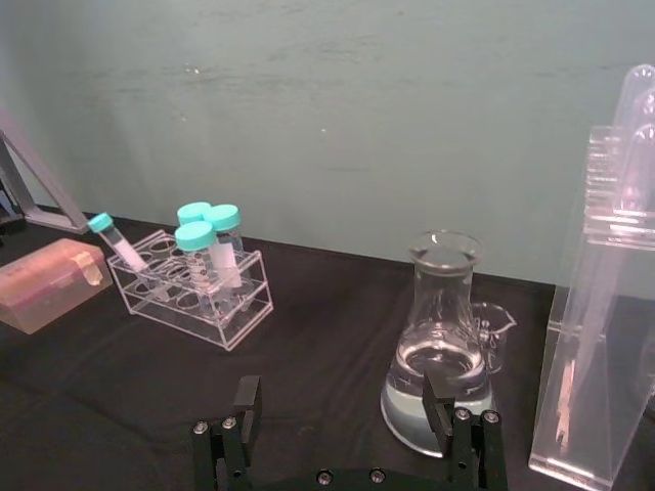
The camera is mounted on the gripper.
Which one's further back, the spot at (73, 63) or the spot at (224, 242)?
A) the spot at (73, 63)
B) the spot at (224, 242)
=> A) the spot at (73, 63)
how far away is the spot at (233, 307) from the camera in this shot
A) 85 millimeters
B) 899 millimeters
C) 409 millimeters
D) 186 millimeters
=> C) 409 millimeters
I need to know which is nearer the camera, the spot at (83, 361) or the flask at (441, 353).
A) the flask at (441, 353)
B) the spot at (83, 361)
=> A) the flask at (441, 353)
Note to self: check how much farther the spot at (207, 102) is from the camera than the spot at (506, 67).
A) 312 millimeters
B) 178 millimeters
C) 549 millimeters
=> A) 312 millimeters
What's the distance to the spot at (499, 62) from the camera position?
A) 1244 millimeters
B) 662 millimeters
C) 353 millimeters
=> B) 662 millimeters
